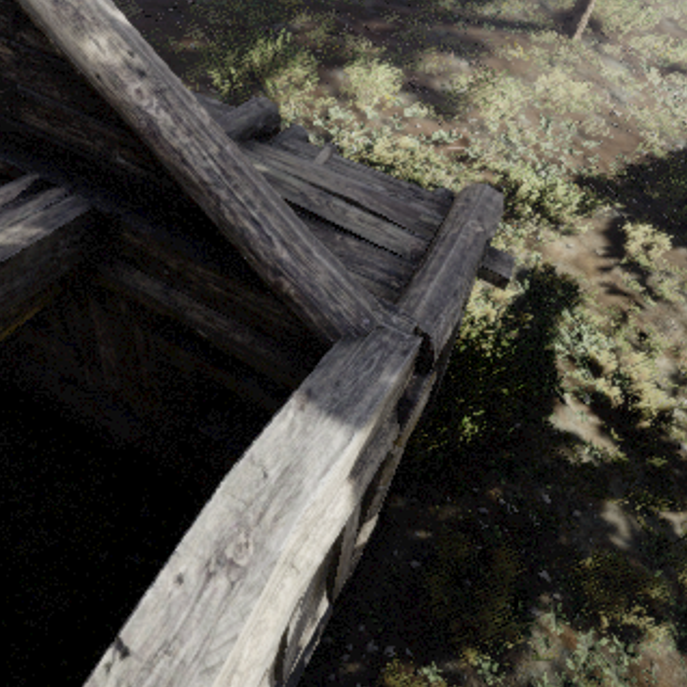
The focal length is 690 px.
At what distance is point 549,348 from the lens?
988cm

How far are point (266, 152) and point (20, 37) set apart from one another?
2.35m

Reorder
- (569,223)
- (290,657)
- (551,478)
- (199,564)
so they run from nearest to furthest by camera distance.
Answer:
(199,564)
(290,657)
(551,478)
(569,223)

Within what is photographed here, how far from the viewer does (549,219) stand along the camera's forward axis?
11591mm

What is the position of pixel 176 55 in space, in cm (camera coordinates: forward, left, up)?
(1212, 313, 546)

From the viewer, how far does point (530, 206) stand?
38.3 ft

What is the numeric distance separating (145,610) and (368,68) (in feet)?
39.6

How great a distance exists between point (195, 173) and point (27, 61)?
1.51 m

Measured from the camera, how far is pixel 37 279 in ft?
13.7

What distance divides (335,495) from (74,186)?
103 inches

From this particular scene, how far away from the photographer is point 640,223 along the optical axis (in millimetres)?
11703

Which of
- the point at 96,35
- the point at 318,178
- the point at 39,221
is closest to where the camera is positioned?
the point at 96,35

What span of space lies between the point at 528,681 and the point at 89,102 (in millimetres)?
6487

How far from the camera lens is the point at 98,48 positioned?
3.68 metres

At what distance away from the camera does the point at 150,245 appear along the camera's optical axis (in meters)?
4.38

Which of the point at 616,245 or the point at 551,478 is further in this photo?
the point at 616,245

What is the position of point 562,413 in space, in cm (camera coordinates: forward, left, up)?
(929, -256, -76)

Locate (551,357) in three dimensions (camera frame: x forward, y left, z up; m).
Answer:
(9.74, -2.60, -0.09)

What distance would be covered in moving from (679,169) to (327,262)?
36.3 ft

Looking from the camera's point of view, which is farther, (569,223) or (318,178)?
(569,223)

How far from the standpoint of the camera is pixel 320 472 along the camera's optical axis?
3426 mm

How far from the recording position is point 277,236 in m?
4.00

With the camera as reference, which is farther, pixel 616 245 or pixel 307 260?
pixel 616 245
